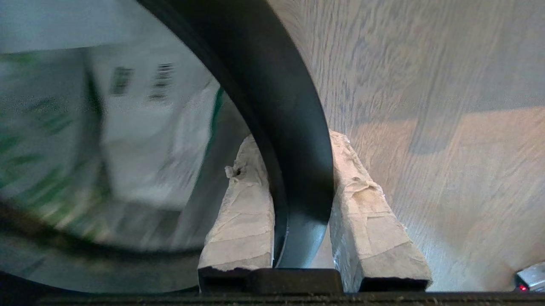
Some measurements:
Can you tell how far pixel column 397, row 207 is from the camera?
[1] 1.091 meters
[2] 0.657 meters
[2]
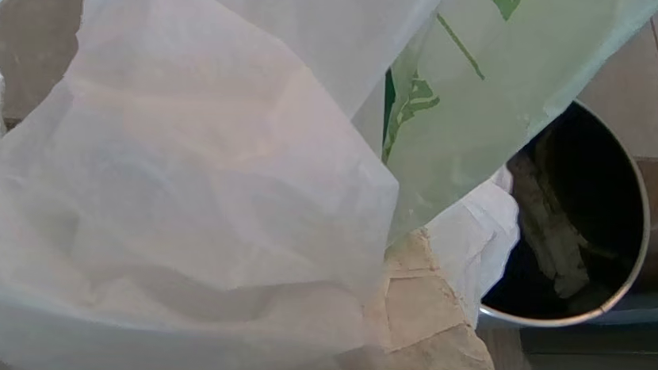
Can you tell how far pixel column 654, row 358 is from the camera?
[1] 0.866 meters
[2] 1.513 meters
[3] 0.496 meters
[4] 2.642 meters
[3]
